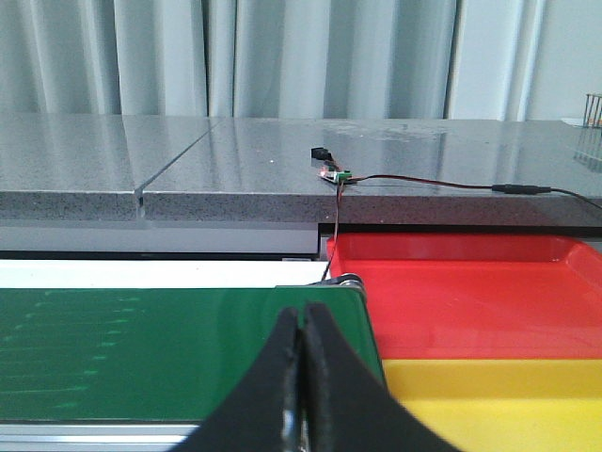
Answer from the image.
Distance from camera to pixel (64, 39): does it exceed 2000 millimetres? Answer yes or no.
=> No.
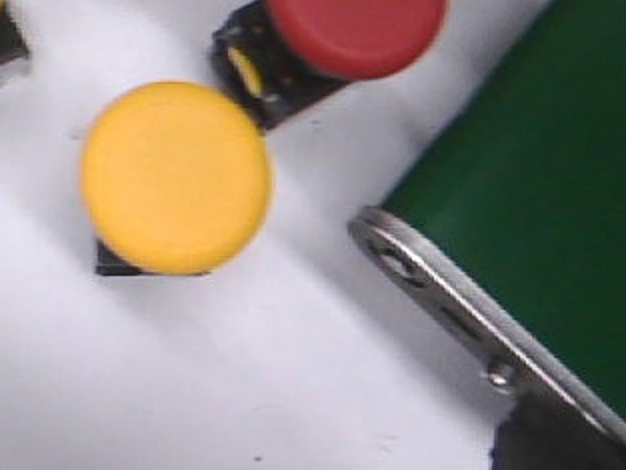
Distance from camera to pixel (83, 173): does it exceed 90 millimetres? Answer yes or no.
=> Yes.
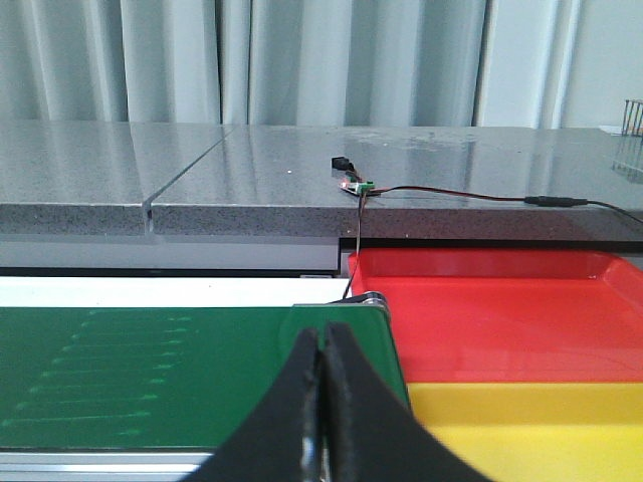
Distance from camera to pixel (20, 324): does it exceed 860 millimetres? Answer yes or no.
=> No.
